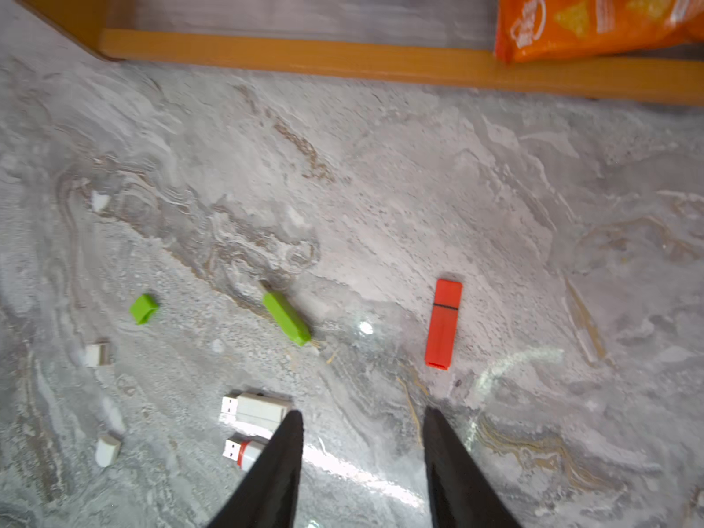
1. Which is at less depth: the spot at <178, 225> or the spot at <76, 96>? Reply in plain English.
It's the spot at <178, 225>.
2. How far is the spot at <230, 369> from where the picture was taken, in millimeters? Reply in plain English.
Roughly 240 mm from the viewpoint.
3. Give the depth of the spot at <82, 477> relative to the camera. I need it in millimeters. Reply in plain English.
About 263 mm from the camera.
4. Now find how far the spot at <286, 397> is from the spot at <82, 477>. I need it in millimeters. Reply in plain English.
It comes to 200 mm.
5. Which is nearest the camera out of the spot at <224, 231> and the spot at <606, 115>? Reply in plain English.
The spot at <606, 115> is nearer.
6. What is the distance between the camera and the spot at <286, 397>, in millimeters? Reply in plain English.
227 mm.
